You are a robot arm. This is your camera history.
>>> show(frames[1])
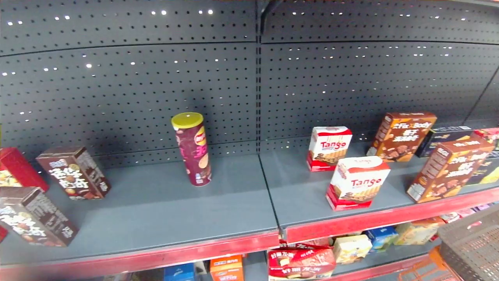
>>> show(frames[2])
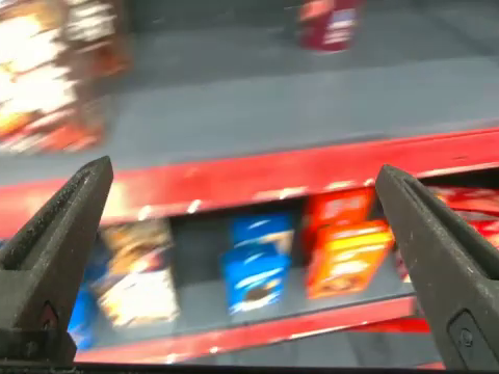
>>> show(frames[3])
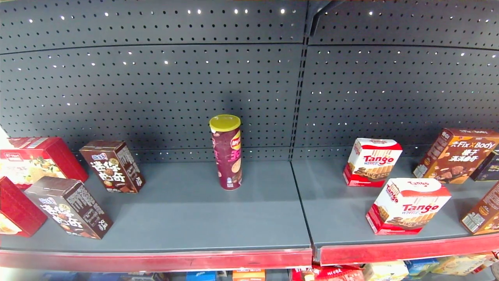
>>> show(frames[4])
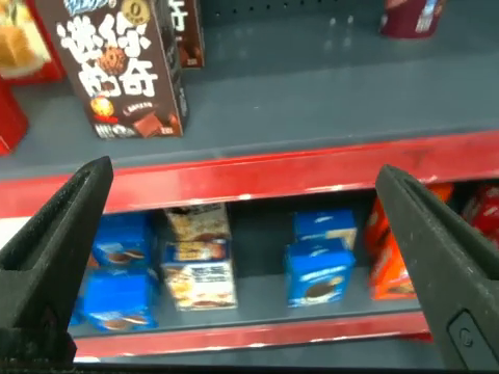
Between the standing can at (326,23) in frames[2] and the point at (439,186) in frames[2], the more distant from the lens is the point at (439,186) in frames[2].
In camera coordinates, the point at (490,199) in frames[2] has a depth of 682 mm.
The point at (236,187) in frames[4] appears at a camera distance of 297 mm.
